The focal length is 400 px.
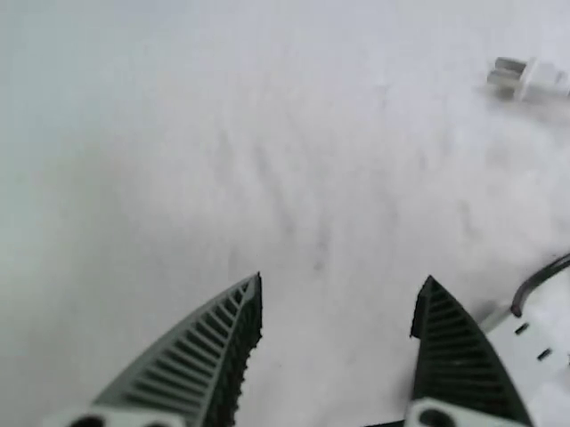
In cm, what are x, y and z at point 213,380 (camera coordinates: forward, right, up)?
(8.5, -1.5, -3.5)

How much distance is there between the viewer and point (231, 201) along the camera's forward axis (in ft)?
0.704

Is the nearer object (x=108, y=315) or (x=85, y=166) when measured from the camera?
(x=108, y=315)

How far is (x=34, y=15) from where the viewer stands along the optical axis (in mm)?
273

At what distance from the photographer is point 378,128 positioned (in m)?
0.218

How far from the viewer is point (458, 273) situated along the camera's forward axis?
0.626ft

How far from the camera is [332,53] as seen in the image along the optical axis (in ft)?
0.775

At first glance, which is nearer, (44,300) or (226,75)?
(44,300)

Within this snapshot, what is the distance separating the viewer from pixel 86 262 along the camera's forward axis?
0.212m

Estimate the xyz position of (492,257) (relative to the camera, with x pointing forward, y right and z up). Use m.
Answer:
(0.191, 0.098, -0.020)

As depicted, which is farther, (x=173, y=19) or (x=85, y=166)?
(x=173, y=19)

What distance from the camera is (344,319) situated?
190 millimetres

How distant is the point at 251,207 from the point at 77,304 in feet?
0.333

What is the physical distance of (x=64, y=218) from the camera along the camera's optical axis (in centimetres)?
22.2

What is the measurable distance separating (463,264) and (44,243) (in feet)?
0.711

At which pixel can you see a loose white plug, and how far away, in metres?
(527, 79), 0.201 metres

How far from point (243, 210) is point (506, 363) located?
13.7cm

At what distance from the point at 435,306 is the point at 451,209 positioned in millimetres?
102
